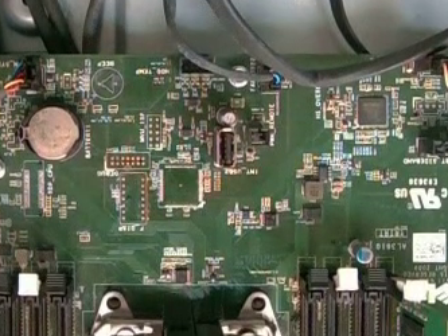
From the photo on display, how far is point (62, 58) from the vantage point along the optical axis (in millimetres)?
198

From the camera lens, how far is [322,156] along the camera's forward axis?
21.2 cm

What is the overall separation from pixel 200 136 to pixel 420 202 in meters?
0.089

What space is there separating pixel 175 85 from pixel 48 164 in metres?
0.058

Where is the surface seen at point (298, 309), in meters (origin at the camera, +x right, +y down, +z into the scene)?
(0.028, 0.054, 0.217)

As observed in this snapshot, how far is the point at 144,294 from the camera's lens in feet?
0.690

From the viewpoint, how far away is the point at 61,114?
19.4cm

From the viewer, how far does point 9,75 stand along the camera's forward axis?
0.196 metres

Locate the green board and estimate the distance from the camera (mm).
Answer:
(179,140), 206 mm

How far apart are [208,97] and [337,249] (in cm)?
7.7

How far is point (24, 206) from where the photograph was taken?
202 millimetres

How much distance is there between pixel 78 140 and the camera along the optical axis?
0.198m

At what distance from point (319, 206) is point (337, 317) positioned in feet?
0.141

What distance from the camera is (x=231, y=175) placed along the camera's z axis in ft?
0.687

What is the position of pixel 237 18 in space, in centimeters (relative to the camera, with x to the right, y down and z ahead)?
(0.4, -4.2, 14.6)
